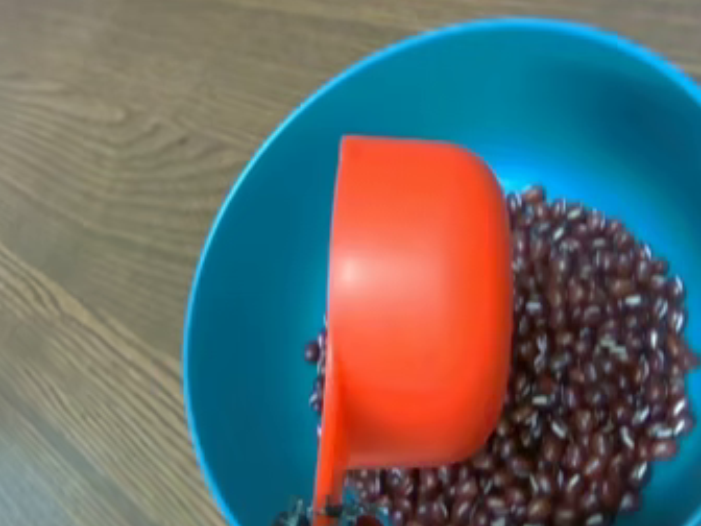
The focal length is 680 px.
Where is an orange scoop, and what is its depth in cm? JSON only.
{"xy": [418, 264], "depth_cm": 10.3}
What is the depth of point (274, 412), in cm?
23.4
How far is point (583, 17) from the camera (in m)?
0.30
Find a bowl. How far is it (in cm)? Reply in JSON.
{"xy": [574, 111], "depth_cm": 20.4}
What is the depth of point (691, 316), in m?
0.20
